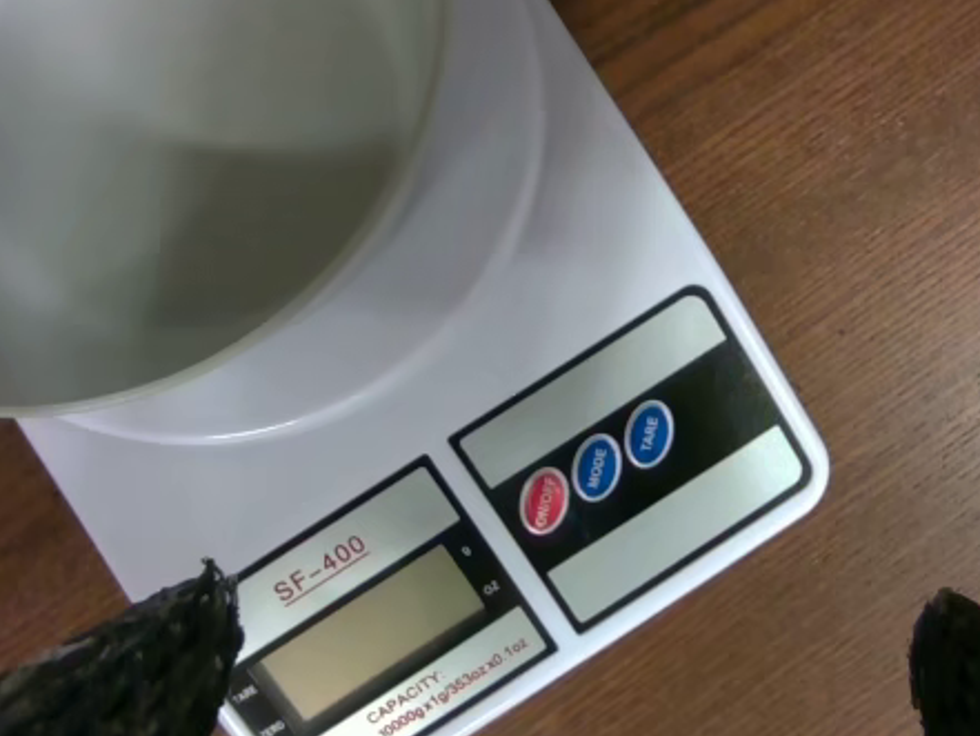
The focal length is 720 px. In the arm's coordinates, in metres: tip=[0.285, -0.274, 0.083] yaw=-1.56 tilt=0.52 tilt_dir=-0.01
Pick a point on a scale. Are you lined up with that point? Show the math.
Scale: at (485, 459)
Where the gripper would land: (579, 534)
Gap right in the image ≈ -0.022 m
Gap up in the image ≈ 0.018 m
Image right, in the arm's axes = (cos(yaw), sin(yaw)) = (cos(-1.56), sin(-1.56)) = (0.011, -1.000)
Image up, in the arm's axes = (-sin(yaw), cos(yaw)) = (1.000, 0.011)
Move = gap right * image right + gap up * image up = -0.022 * (0.011, -1.000) + 0.018 * (1.000, 0.011) = (0.018, 0.022) m
New position = tip + move = (0.285, -0.274) + (0.018, 0.022) = (0.303, -0.252) m
Distance to move = sqrt(0.018^2 + 0.022^2) = 0.028 m
Lined up (within 0.02 m)? 0.028 >= 0.02, so no
